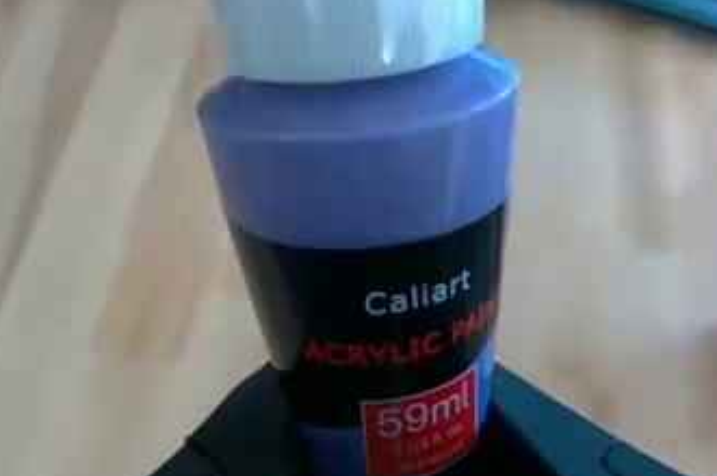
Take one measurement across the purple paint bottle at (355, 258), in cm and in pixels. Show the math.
Actual size ≈ 2.7 cm
Edge pixels: (240, 260), (498, 257)
Size in pixels = √((498 − 240)² + (260 − 257)²) = 258 px
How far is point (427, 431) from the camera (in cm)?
7.9
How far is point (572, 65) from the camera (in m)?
0.47
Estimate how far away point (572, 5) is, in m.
0.50
